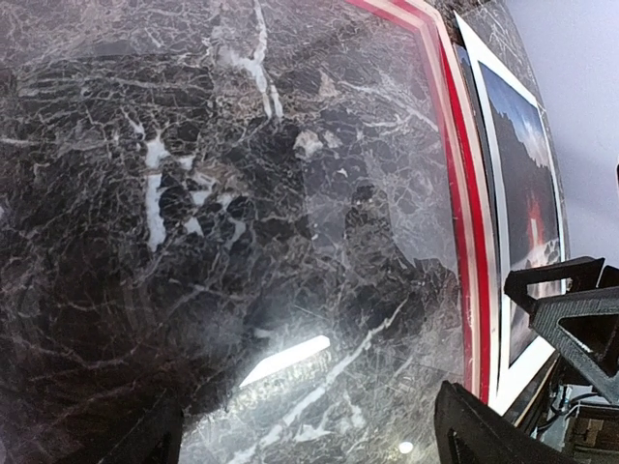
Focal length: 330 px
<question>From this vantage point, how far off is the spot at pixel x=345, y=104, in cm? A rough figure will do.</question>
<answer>16 cm</answer>
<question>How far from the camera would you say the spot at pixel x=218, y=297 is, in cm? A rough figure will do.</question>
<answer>11 cm</answer>
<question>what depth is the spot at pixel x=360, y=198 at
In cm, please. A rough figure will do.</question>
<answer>16 cm</answer>
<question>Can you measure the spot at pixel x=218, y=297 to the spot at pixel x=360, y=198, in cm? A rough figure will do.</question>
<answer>8 cm</answer>
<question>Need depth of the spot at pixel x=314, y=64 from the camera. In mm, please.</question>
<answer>150 mm</answer>
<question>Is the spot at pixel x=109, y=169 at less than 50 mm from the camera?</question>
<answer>no</answer>
